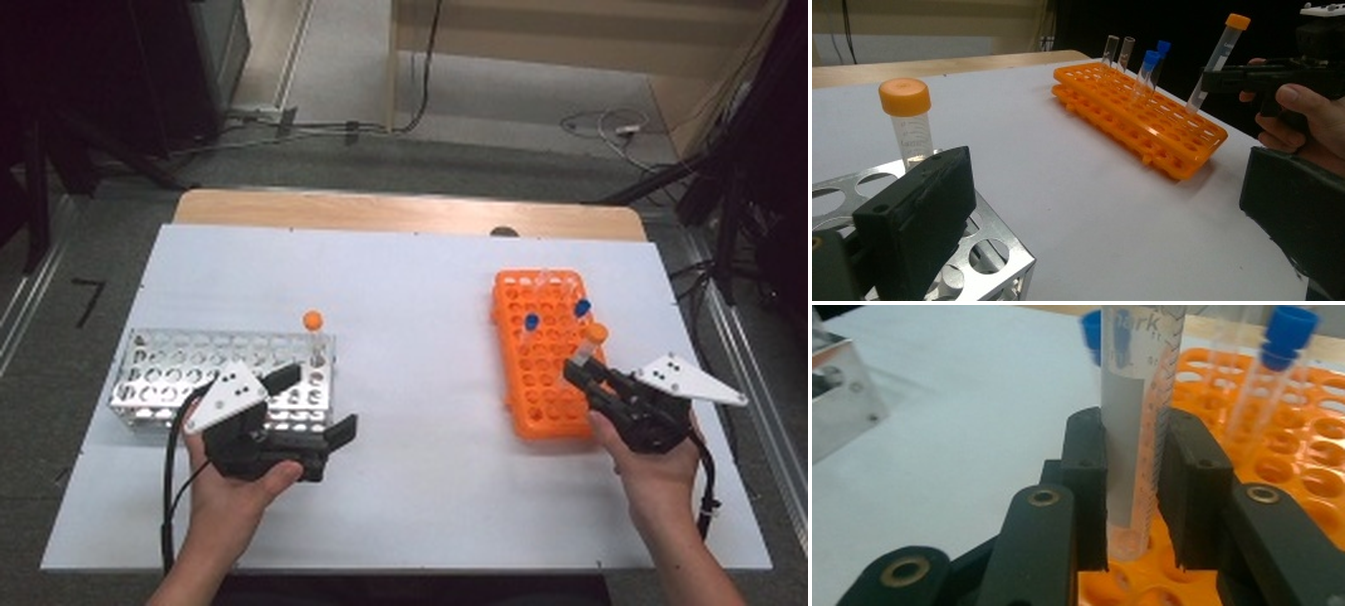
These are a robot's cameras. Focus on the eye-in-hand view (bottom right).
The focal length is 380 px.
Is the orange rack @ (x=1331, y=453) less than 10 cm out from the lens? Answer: no
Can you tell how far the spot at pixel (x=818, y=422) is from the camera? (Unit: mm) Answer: 294 mm
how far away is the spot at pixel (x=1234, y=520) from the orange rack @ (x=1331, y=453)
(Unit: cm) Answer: 15.2 cm
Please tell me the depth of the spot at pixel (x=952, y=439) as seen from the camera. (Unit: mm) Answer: 306 mm
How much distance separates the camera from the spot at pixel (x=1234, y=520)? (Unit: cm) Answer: 7.1 cm
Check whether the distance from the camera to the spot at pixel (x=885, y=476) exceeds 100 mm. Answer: yes
